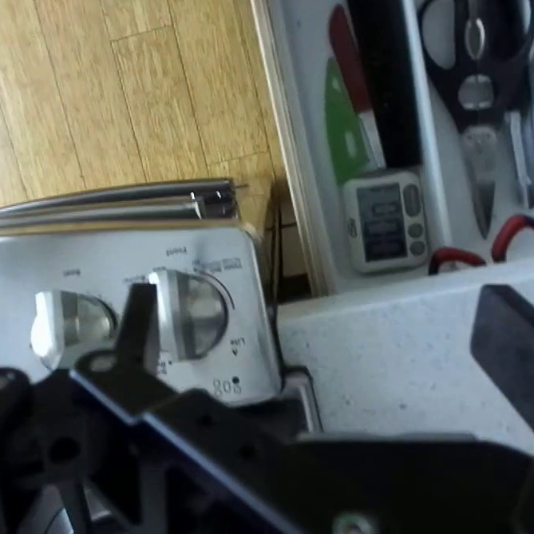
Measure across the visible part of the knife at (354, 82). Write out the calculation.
True size ≈ 13.3 cm
Edge pixels: (333, 9), (380, 168)
Size in the image = √((380 − 333)² + (168 − 9)²) = 166 px
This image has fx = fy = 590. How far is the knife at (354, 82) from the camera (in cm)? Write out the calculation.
Depth = focal length × true size ÷ size in the image = 590 × 13.3 ÷ 166 = 47.3 cm
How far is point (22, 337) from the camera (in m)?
0.382
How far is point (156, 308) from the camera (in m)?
0.148
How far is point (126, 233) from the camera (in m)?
0.370
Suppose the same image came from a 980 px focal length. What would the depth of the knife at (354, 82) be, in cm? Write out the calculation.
Depth = focal length × true size ÷ size in the image = 980 × 13.3 ÷ 166 = 78.5 cm
